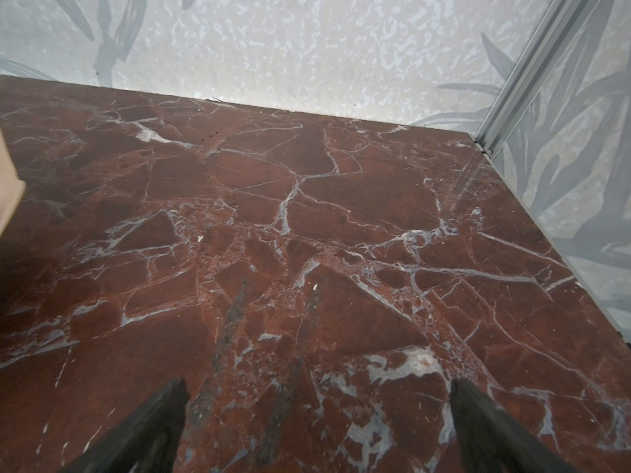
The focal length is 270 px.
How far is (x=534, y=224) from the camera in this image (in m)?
0.293

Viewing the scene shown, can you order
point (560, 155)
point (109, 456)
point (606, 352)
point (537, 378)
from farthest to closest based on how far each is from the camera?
1. point (560, 155)
2. point (606, 352)
3. point (537, 378)
4. point (109, 456)

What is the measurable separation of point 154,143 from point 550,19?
1.681 ft

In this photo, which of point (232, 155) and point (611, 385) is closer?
point (611, 385)

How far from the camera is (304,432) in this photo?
146 millimetres

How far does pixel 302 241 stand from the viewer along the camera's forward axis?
0.233m

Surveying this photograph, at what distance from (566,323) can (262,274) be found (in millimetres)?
246

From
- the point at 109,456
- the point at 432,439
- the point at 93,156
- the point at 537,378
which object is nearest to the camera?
the point at 109,456

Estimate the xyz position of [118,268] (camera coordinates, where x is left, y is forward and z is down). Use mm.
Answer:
(143, 194, 22)

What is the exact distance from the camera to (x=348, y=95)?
419 mm

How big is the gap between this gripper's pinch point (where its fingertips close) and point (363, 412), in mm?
82

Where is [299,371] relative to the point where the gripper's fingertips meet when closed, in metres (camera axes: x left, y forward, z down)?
(0.008, 0.071, 0.028)

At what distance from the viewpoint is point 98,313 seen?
0.171 metres

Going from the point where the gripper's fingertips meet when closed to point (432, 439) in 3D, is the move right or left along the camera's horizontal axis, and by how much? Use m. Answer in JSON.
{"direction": "right", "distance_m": 0.068}

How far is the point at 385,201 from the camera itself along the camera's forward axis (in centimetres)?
28.5

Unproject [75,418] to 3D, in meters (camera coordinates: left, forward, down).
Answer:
(0.124, 0.136, 0.088)

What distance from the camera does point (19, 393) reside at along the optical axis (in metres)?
0.140

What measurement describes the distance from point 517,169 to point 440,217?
24.1 cm

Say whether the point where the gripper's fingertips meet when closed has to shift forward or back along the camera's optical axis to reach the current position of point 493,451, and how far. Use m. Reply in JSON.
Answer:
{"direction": "back", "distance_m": 0.022}

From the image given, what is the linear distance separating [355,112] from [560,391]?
39.7 cm

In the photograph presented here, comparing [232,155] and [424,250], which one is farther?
[232,155]

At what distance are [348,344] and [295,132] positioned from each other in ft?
0.860

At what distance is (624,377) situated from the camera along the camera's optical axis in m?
0.192

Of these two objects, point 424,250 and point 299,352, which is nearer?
point 299,352

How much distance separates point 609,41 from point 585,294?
0.900 ft

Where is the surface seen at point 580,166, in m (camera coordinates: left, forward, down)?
(-0.322, 0.326, -0.079)

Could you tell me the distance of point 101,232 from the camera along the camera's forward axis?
8.33 inches
